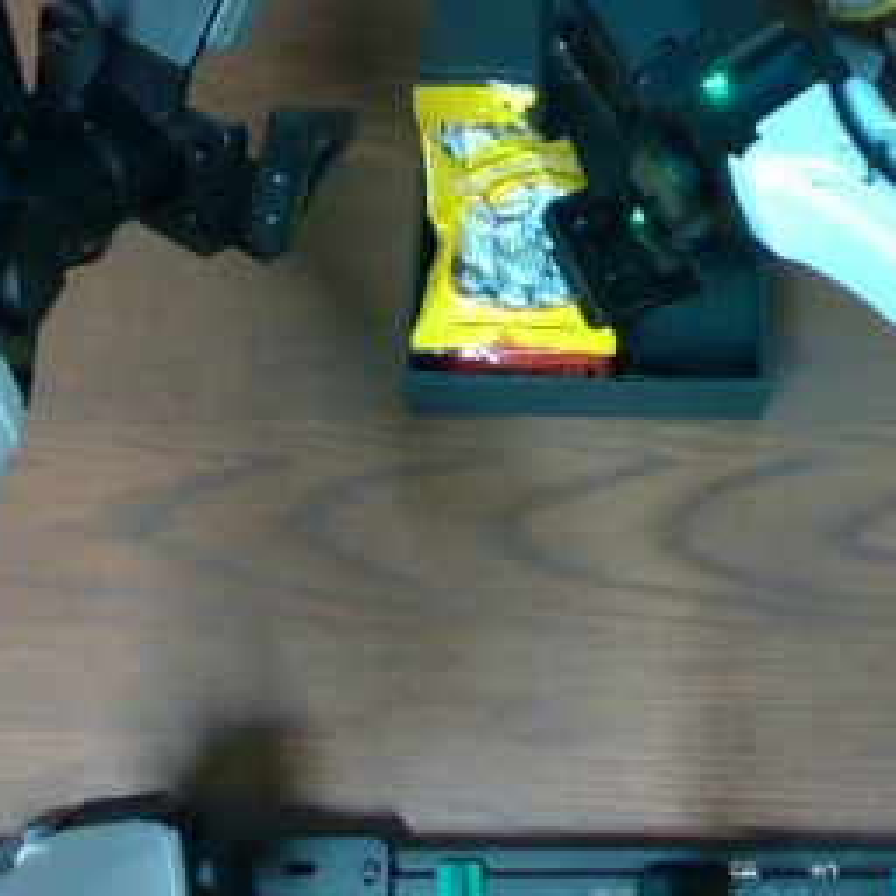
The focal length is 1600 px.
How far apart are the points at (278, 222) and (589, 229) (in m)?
0.165
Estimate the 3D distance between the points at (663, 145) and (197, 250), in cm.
20.8
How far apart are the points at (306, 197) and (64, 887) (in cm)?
29.6
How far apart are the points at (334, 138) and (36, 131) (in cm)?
14.4
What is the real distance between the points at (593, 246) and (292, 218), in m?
0.157
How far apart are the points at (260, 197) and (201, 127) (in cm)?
4.3
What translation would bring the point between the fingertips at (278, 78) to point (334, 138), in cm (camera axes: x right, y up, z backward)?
3.1, -3.0, 2.2
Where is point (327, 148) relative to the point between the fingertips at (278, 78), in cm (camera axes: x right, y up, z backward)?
2.8, -3.5, 2.5
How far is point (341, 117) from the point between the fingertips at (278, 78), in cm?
5.7
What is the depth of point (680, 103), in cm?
63.6
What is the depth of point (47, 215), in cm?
57.4
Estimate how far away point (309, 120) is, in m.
0.684
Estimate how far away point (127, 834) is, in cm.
65.7
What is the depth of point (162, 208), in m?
0.686
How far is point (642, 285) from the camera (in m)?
0.788
